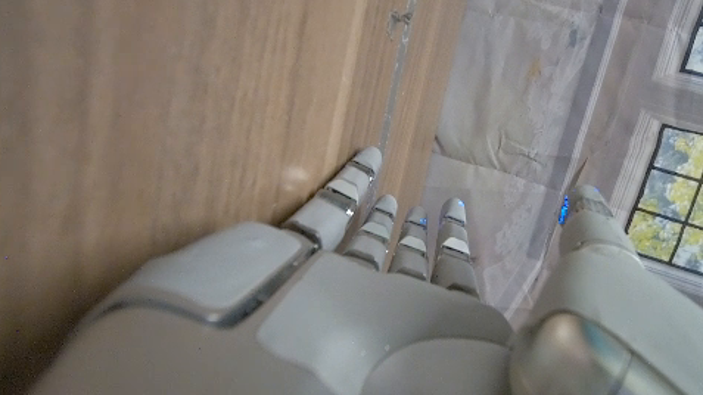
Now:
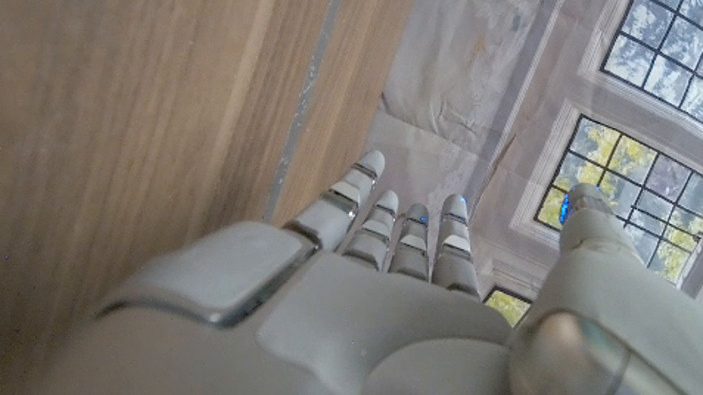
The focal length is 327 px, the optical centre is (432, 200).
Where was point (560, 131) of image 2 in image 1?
[640, 147]
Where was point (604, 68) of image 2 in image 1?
[686, 68]
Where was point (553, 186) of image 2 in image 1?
[638, 209]
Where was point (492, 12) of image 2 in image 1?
[545, 31]
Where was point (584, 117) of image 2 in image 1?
[667, 126]
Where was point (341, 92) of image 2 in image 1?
[403, 158]
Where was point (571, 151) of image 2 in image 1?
[655, 167]
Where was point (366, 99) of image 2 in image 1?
[423, 150]
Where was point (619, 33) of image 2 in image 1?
[700, 25]
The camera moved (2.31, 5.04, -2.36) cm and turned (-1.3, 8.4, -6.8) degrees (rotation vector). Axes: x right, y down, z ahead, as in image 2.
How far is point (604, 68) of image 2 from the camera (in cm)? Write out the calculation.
Same point in image 1: (686, 68)
Lens distortion: small, but non-square pixels can throw off triangulation
Depth by eye: about 48.8 cm
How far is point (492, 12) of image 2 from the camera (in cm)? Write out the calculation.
Same point in image 1: (545, 31)
Lens distortion: small, but non-square pixels can throw off triangulation
Depth by eye: about 48.8 cm
